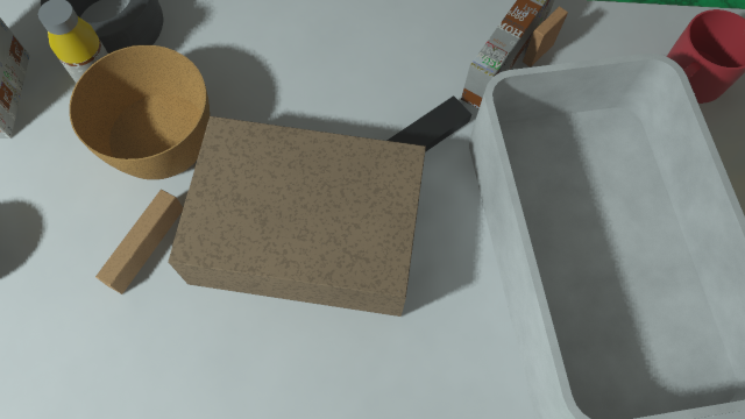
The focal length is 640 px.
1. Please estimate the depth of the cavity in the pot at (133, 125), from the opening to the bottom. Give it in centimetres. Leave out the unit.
6.6
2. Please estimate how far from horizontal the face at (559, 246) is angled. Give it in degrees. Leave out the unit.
0
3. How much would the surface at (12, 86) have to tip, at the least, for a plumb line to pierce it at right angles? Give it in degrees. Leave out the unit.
90
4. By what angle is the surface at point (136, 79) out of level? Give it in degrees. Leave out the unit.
77
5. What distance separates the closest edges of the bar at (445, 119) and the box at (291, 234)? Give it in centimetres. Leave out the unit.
0.7
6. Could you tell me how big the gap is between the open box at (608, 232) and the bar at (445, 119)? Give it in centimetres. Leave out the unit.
0.9
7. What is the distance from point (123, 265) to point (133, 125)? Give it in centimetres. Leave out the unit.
16.7
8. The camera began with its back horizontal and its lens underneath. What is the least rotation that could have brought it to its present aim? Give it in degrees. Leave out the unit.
23
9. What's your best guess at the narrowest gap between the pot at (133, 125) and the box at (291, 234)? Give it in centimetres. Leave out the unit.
0.8
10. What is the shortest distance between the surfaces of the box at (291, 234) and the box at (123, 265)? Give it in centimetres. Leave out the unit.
2.4
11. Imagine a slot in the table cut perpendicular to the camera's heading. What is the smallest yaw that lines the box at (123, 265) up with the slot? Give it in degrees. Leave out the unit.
61
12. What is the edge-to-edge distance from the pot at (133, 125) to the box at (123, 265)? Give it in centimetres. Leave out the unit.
1.7
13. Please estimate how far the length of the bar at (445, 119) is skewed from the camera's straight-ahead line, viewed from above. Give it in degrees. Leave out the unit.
50
